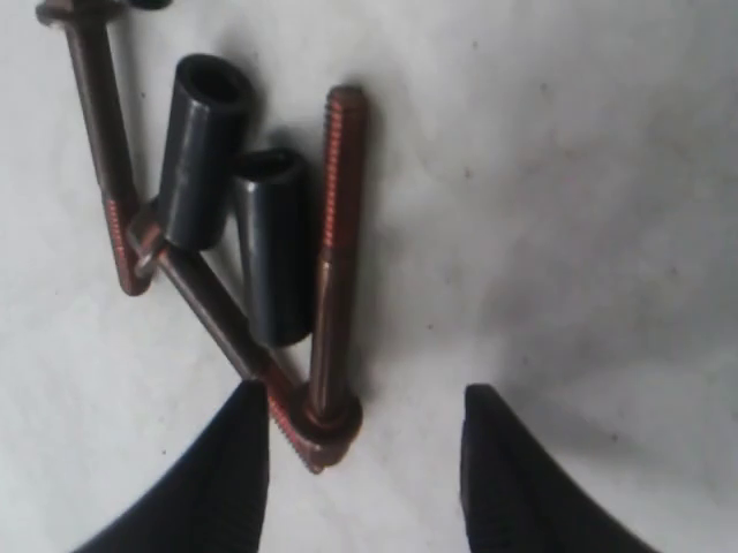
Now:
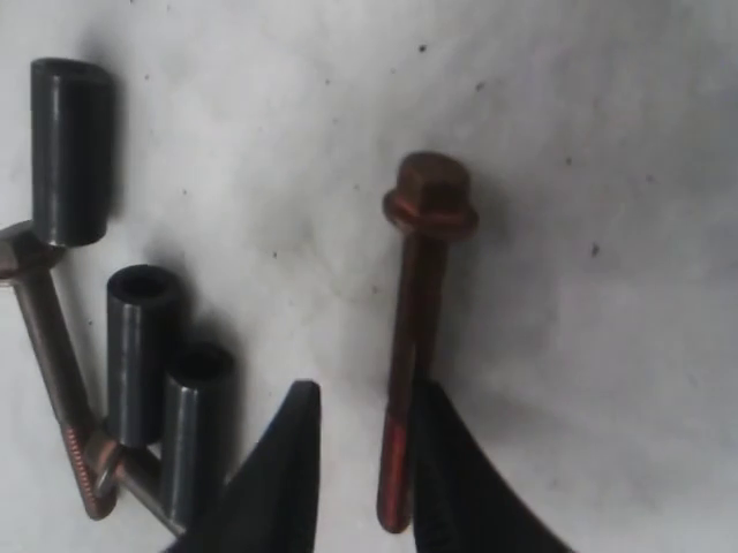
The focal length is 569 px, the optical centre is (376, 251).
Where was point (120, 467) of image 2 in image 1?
[163, 255]
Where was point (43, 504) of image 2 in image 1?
[80, 272]
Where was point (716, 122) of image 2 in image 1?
out of view
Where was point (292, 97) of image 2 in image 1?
out of view
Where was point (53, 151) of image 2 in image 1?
out of view
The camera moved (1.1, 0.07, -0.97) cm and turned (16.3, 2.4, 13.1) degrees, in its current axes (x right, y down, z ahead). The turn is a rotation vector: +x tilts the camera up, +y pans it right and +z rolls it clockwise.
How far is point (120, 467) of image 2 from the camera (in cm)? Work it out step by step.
Match in image 1: (163, 255)
Lens distortion: small
Corrected for the turn = (163, 255) rotated by (-16.3, -2.4, -13.1) degrees = (149, 478)
Parallax in x = 149 − 120 = 29 px
Pixels from centre = 149 − 376 = -227 px
Depth = (focal length × move right − pixels from centre × move ahead) / parallax = (569 × 1.1 − (-227) × (-0.97)) / 29 = (625.9 − 220.19) / 29 = 405.71 / 29 = 14.0 cm
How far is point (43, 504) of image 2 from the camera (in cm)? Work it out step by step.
Match in image 1: (80, 272)
Lens distortion: small
Corrected for the turn = (80, 272) rotated by (-16.3, -2.4, -13.1) degrees = (60, 520)
Parallax in x = 60 − 43 = 17 px
Pixels from centre = 60 − 376 = -316 px
Depth = (focal length × move right − pixels from centre × move ahead) / parallax = (569 × 1.1 − (-316) × (-0.97)) / 17 = (625.9 − 306.52) / 17 = 319.38 / 17 = 18.8 cm
